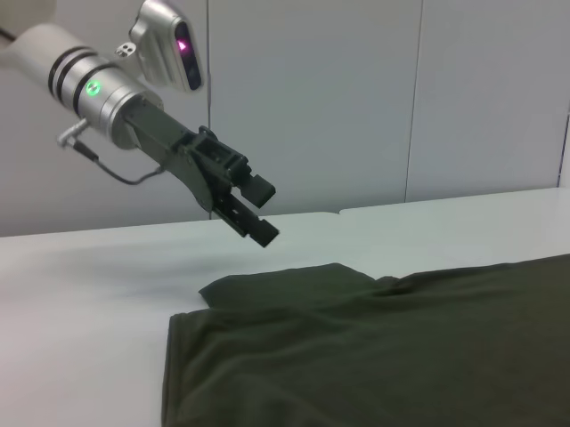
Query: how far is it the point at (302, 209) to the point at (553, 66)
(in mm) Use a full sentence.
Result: The point at (553, 66) lies at a distance from the point at (302, 209) of about 606 mm.
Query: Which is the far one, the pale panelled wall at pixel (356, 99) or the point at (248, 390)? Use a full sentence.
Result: Seen from the camera, of the pale panelled wall at pixel (356, 99) and the point at (248, 390) the further one is the pale panelled wall at pixel (356, 99).
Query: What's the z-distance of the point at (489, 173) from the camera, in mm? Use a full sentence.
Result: The point at (489, 173) has a depth from the camera of 1119 mm.
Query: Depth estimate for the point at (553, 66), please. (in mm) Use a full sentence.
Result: In camera coordinates, the point at (553, 66) has a depth of 1107 mm.
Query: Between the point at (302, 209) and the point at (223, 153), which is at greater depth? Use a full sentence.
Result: Of the pair the point at (302, 209) and the point at (223, 153), the one farther out is the point at (302, 209).
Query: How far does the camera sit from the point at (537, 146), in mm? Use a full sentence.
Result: The distance from the camera to the point at (537, 146) is 1148 mm.
